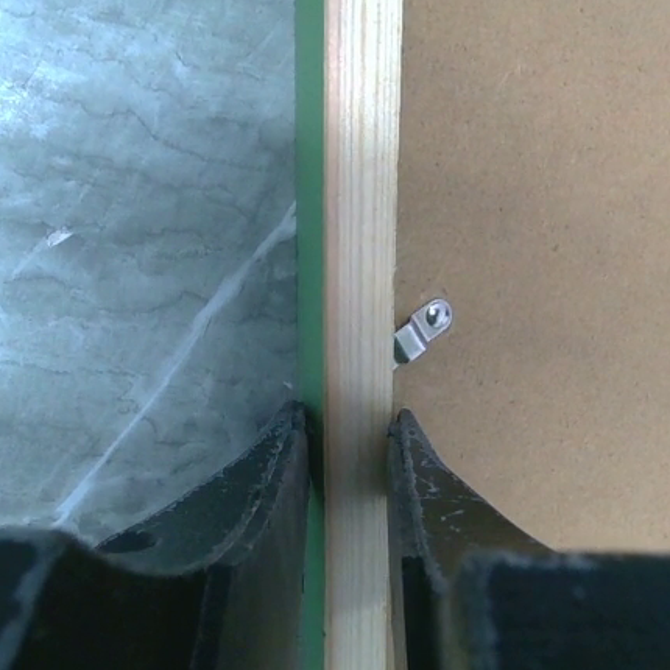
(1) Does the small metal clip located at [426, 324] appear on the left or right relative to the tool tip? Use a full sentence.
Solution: The lateral correction needed for the small metal clip located at [426, 324] is to the right.
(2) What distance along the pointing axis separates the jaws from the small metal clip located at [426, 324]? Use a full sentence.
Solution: The approach depth from the fingertips to the small metal clip located at [426, 324] is about 1.6 centimetres.
